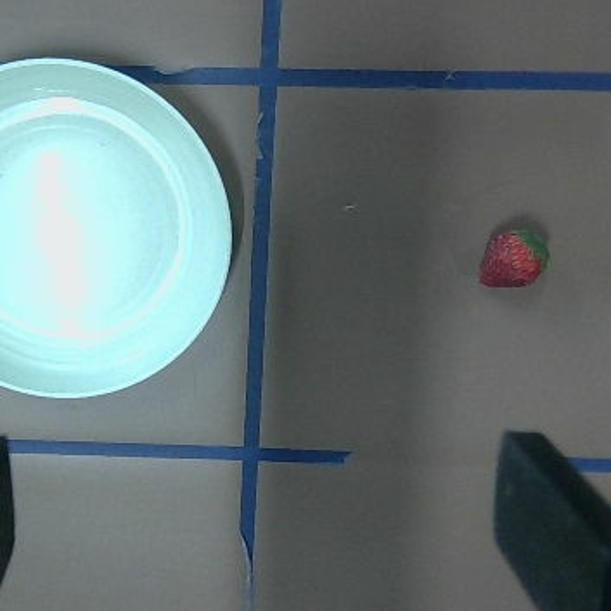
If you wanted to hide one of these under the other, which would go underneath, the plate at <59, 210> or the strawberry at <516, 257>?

the strawberry

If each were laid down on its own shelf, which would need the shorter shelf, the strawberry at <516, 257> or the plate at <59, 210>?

the strawberry

